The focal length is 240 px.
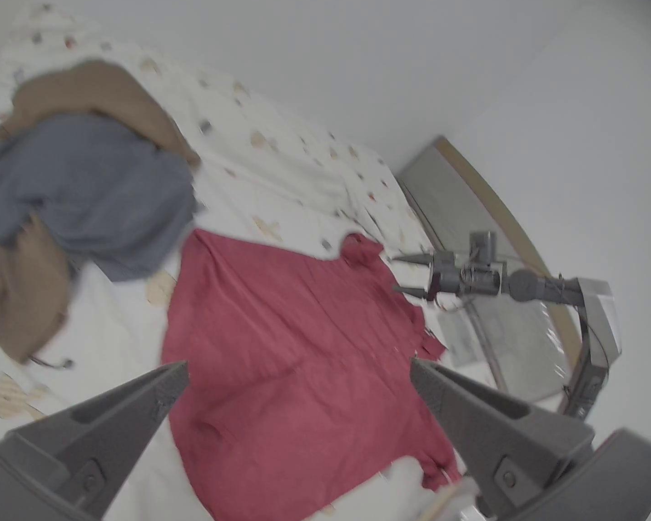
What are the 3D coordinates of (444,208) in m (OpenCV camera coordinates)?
(0.671, -0.280, 1.240)

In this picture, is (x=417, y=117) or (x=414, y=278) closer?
(x=414, y=278)

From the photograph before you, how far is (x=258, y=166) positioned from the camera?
22.57 inches

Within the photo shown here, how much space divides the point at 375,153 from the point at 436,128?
436 mm

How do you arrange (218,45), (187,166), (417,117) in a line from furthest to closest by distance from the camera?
(417,117), (218,45), (187,166)

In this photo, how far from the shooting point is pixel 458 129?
4.215ft

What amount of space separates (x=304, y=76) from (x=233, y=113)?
1.498 feet

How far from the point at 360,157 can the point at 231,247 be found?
3.048 feet

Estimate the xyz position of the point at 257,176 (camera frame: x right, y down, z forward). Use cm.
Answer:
(-17.7, -22.2, 58.1)

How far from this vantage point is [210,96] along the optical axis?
533 millimetres

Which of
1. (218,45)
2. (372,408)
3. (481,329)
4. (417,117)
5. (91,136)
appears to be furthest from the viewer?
(417,117)

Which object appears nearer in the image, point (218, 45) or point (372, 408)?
point (372, 408)

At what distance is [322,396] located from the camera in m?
0.366

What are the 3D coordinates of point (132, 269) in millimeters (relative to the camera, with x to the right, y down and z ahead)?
(-267, 15, 263)

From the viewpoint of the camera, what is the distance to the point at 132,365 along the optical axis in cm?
21.4

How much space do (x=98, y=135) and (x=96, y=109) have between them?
1.72 inches

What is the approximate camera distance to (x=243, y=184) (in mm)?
542

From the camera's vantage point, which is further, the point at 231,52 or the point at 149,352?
the point at 231,52

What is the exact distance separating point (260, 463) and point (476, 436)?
0.317m

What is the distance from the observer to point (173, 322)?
270mm

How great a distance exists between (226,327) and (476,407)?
0.334m

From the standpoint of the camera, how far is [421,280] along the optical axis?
0.873m

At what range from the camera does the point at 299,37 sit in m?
0.667
